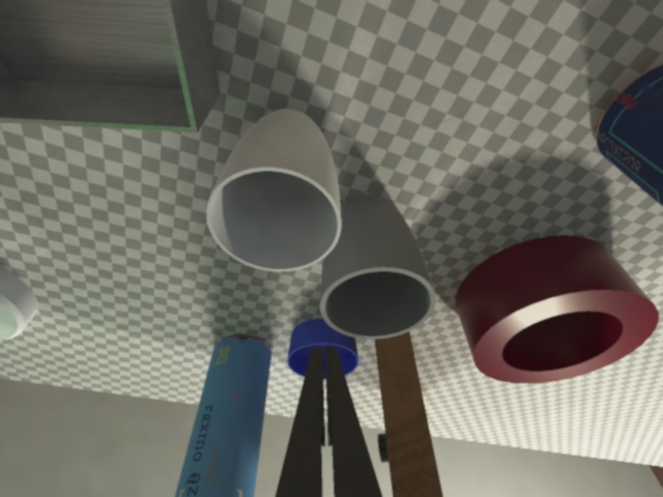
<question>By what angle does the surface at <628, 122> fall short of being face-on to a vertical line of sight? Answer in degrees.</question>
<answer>90 deg</answer>
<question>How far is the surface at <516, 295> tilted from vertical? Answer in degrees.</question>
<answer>0 deg</answer>
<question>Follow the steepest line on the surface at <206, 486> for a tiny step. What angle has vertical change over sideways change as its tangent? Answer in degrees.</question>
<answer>90 deg</answer>
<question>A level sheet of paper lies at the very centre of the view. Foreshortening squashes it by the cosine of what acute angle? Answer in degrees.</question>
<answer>43 deg</answer>
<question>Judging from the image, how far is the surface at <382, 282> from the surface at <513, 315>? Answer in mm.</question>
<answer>83mm</answer>
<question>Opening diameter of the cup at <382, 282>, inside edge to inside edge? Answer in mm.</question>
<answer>53mm</answer>
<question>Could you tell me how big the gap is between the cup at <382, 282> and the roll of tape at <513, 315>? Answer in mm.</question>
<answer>64mm</answer>
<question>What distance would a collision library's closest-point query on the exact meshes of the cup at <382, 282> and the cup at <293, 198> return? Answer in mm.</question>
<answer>19mm</answer>
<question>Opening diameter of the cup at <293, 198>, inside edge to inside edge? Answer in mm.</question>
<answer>48mm</answer>
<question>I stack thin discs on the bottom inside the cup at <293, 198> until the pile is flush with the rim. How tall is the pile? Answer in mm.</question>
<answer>68mm</answer>
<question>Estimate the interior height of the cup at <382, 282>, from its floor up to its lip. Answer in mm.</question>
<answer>65mm</answer>
